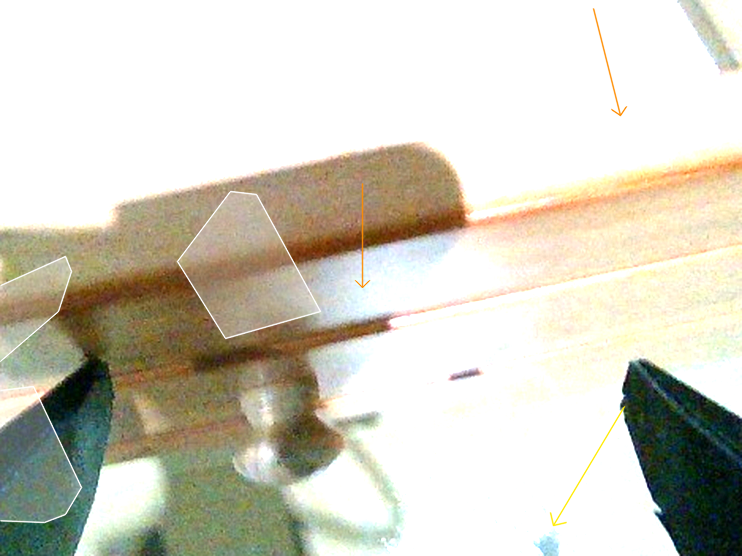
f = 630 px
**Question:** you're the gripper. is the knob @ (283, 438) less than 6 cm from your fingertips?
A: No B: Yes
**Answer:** B

